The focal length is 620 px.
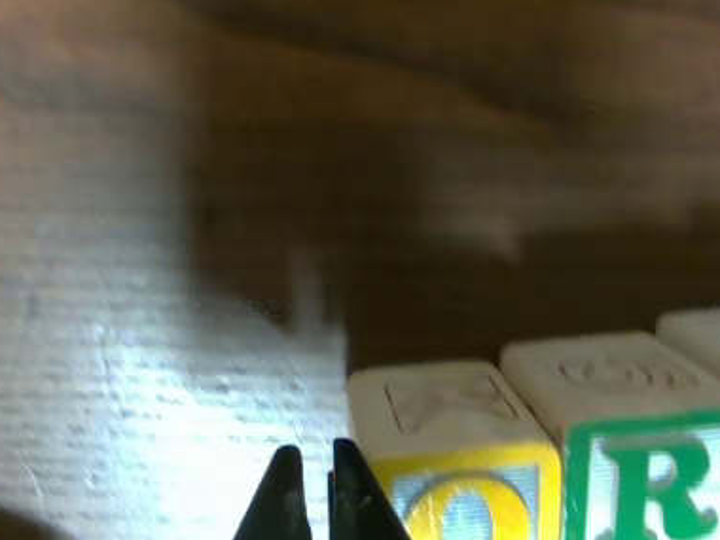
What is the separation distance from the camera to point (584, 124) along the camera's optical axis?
0.115 m

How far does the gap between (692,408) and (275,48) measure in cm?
8.7

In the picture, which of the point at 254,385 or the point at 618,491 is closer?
the point at 618,491

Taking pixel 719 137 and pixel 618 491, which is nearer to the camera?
pixel 618 491

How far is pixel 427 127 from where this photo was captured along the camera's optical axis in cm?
11.2

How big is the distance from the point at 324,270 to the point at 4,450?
75 millimetres

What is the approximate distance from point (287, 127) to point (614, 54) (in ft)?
0.194

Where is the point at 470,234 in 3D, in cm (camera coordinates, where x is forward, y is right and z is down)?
(11.8, 2.0, -0.7)

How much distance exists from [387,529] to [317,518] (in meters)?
0.067

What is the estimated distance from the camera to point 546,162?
116mm

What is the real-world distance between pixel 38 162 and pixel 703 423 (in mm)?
116

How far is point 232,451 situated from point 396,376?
38 mm

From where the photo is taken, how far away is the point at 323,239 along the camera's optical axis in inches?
4.52

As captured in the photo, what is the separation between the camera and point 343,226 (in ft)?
0.376

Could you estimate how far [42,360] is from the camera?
0.375 feet

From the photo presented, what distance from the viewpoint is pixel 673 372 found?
107 millimetres

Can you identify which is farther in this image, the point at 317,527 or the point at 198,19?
the point at 317,527

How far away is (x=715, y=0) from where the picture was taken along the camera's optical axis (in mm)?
112

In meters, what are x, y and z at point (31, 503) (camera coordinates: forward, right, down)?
(0.122, -0.069, 0.049)

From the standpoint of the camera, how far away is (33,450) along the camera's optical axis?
0.390ft

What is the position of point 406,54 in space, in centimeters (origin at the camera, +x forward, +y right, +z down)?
(10.8, 0.8, -3.8)
